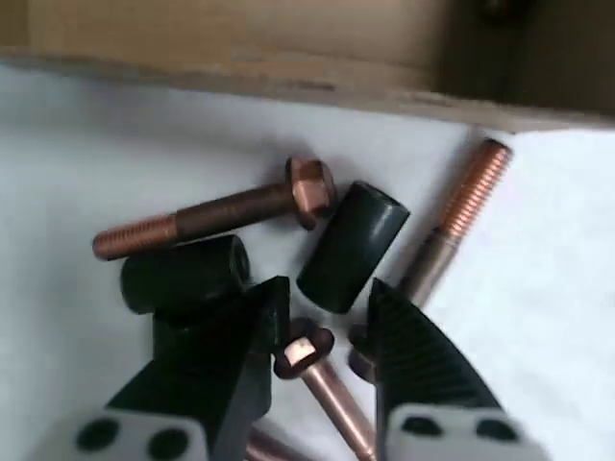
**If I crop a thin strip at a time from the right side, which of the copper bolts at (207, 216) or the threaded copper bolt at (306, 352) stays in the picture longer?**
The copper bolts.

**Suppose the copper bolts at (207, 216) and the threaded copper bolt at (306, 352) switched positions. On which side of the copper bolts at (207, 216) would the threaded copper bolt at (306, 352) then be, left or right?**
Left.

